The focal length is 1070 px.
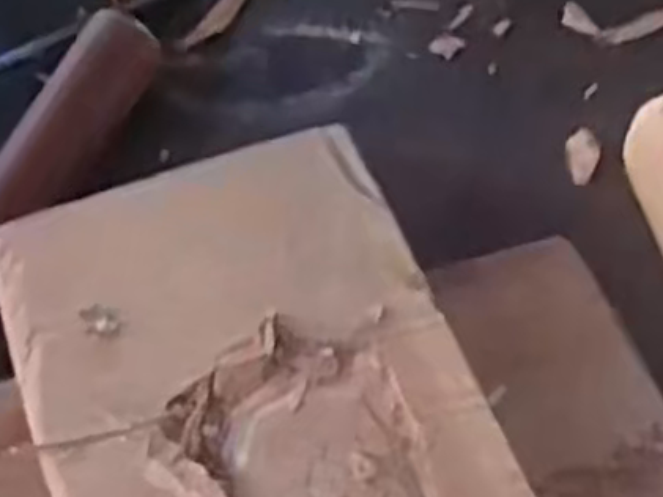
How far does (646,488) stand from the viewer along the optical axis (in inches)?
12.28

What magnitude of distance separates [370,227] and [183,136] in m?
0.108

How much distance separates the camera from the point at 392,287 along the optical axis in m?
0.316

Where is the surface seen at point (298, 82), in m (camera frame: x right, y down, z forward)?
(-0.013, -0.066, 0.419)

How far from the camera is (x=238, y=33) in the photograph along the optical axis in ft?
1.410

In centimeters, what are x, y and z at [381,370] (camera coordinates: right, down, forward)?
(1.3, 3.3, 30.4)

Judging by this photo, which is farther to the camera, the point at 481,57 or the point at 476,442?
the point at 481,57

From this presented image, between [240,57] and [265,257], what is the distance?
12.9 centimetres

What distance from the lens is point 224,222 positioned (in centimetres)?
33.1

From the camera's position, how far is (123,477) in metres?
0.288

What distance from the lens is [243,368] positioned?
30.5 cm

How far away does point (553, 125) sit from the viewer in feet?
1.327

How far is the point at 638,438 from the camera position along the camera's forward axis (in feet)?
1.047

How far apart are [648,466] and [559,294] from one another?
0.057m

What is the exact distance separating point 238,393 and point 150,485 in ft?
0.116

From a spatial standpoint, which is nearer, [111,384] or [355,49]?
[111,384]

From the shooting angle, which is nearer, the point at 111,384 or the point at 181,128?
the point at 111,384

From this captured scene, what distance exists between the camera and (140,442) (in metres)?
0.290

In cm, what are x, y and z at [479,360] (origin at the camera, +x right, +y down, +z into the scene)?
(4.3, 3.3, 32.6)

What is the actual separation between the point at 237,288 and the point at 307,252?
0.95 inches

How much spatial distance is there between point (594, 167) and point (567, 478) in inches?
5.01
